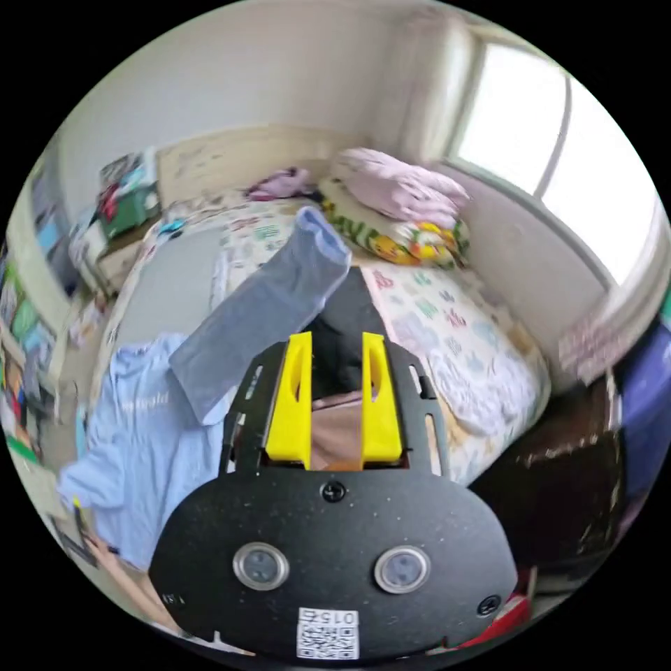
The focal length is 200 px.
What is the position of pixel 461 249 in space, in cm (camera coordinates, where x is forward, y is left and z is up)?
(106.4, -83.6, 59.1)

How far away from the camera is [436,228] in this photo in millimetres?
848

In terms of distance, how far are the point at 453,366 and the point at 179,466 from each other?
88.7 cm

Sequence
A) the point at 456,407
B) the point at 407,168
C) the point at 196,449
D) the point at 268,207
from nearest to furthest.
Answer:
1. the point at 196,449
2. the point at 456,407
3. the point at 407,168
4. the point at 268,207

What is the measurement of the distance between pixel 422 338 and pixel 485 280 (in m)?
0.828

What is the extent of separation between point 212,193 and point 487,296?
218.6 centimetres

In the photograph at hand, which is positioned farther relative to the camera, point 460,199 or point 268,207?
point 268,207

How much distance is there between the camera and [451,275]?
0.993 metres

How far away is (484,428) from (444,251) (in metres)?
0.910

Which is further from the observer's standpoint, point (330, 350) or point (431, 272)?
point (431, 272)

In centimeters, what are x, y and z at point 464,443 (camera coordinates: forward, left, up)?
(47.3, -39.4, -31.7)

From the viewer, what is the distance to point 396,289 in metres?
0.838

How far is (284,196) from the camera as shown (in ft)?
4.596

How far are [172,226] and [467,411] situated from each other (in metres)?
2.006

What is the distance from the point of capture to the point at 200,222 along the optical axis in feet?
3.594

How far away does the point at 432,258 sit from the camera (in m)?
0.950

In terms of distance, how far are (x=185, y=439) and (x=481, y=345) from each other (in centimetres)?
108.4

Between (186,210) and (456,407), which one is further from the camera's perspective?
(186,210)

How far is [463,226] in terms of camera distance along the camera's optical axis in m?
0.951

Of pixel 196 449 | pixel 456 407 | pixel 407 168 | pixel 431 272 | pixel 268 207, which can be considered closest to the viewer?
pixel 196 449

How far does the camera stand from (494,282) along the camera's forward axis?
96.8 cm

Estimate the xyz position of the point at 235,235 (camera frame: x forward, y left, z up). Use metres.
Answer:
(1.000, 0.594, 0.621)

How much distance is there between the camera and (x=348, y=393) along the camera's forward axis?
0.442 metres
